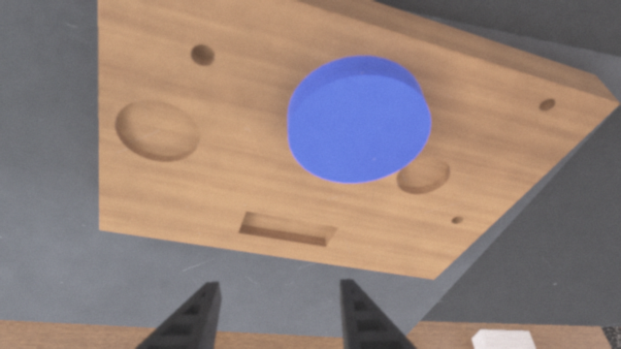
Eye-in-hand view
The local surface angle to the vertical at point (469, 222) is 90 degrees.
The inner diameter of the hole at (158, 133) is 0.031 m.
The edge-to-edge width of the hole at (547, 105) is 0.006 m.
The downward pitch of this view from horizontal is 43 degrees.
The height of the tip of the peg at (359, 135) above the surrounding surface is 0.011 m.
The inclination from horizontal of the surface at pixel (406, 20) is 90 degrees.
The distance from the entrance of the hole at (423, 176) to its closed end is 0.004 m.
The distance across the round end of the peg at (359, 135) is 0.050 m.
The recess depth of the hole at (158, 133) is 0.003 m.
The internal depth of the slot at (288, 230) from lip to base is 0.005 m.
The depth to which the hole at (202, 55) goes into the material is 0.004 m.
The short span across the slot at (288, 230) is 0.018 m.
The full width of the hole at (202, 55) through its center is 0.008 m.
